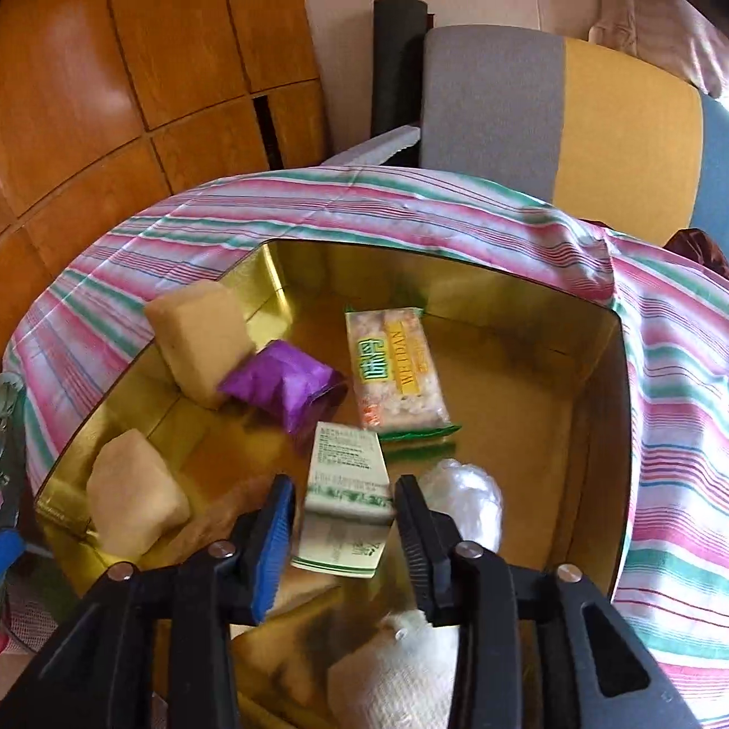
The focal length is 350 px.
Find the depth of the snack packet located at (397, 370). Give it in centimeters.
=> 19.8 centimeters.
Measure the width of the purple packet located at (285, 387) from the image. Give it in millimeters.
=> 43 millimeters.
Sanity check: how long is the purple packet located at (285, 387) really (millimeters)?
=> 62 millimeters.
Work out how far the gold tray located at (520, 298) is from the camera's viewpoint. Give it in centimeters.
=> 19.7 centimeters.
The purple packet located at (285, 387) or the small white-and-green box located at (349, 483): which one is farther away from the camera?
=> The purple packet.
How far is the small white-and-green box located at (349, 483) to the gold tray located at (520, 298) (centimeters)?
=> 17.0 centimeters.
